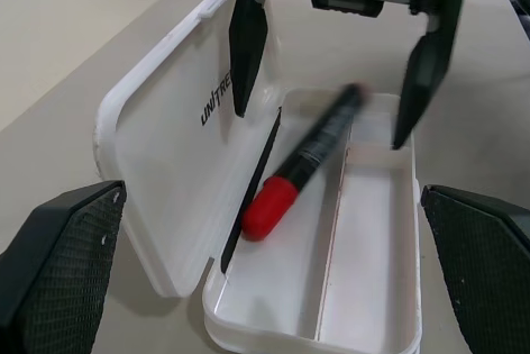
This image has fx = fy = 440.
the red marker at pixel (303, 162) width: 1.6cm
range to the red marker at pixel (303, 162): 22.0cm
